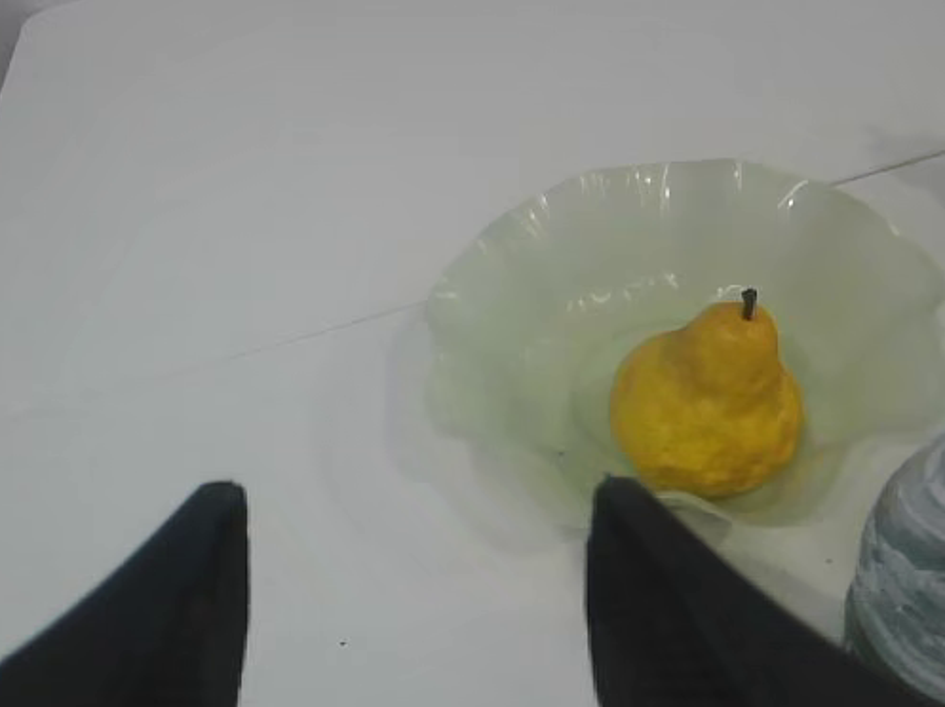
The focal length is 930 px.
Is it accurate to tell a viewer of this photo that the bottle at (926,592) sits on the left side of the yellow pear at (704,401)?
No.
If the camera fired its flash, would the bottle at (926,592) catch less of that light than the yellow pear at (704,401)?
No.
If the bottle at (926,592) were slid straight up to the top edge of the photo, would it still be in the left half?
No.
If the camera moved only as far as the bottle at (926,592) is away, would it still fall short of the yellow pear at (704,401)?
Yes.
